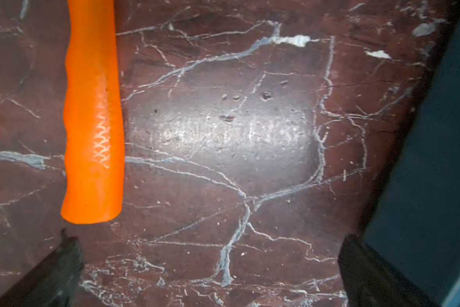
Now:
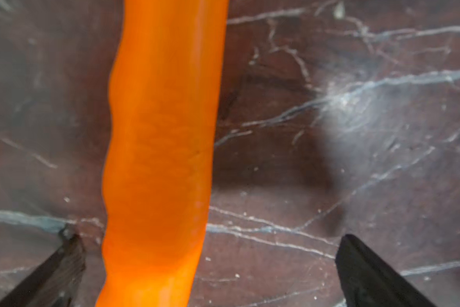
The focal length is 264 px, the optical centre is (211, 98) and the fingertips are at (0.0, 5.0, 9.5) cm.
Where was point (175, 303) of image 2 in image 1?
[109, 192]
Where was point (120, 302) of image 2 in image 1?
[75, 195]
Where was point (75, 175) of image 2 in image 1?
[50, 123]
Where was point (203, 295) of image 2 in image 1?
[138, 223]
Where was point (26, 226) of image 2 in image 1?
[19, 162]
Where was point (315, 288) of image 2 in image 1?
[215, 212]
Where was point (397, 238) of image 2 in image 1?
[255, 165]
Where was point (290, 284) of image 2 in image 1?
[196, 210]
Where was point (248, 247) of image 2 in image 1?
[160, 175]
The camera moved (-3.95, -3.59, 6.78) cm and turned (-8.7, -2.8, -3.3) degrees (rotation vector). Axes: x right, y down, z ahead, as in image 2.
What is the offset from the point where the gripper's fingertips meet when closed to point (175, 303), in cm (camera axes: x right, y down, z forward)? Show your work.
Match in image 1: (109, 192)
Lens distortion: small
With the camera's turn undone = (109, 192) rotated by (8.7, 2.8, 3.3) degrees = (123, 142)
Shift in y = 142 - 303 = -161 px
Pixels from centre = 142 - 98 = 44 px
Depth = (focal length * move down - pixels from centre * move ahead) / shift = (264 * (-3.59) - 44 * 6.78) / (-161) = (-947.76 - 298.32) / (-161) = -1246.08 / (-161) = 7.7 cm
Right of the camera ~ -1.1 cm
Down from the camera ~ 5.7 cm
From the fingertips = (right, down, depth) - fingertips = (-1.1, 5.7, 7.7) - (0.0, 5.0, 9.5) = (-1.1, 0.7, -1.8) cm
Would closing now pinch that exact spot? yes
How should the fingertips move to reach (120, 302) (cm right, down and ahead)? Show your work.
Match in image 1: (75, 195)
Lens distortion: small
With the camera's turn undone = (75, 195) rotated by (8.7, 2.8, 3.3) degrees = (92, 143)
Shift in y = 143 - 302 = -159 px
Pixels from centre = 143 - 98 = 45 px
Depth = (focal length * move down - pixels from centre * move ahead) / shift = (264 * (-3.59) - 45 * 6.78) / (-159) = (-947.76 - 305.1) / (-159) = -1252.86 / (-159) = 7.9 cm
Right of the camera ~ -2.7 cm
Down from the camera ~ 5.7 cm
From the fingertips = (right, down, depth) - fingertips = (-2.7, 5.7, 7.9) - (0.0, 5.0, 9.5) = (-2.7, 0.7, -1.6) cm
Would closing now pinch that exact spot? maybe
